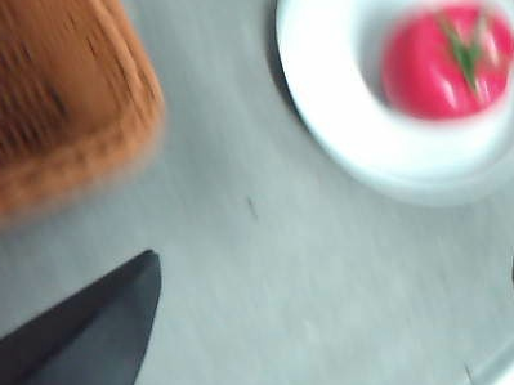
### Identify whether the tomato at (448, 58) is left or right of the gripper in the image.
right

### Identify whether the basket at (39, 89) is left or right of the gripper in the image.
left

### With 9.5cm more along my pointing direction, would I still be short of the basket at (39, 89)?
yes

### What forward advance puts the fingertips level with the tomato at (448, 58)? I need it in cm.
22.2

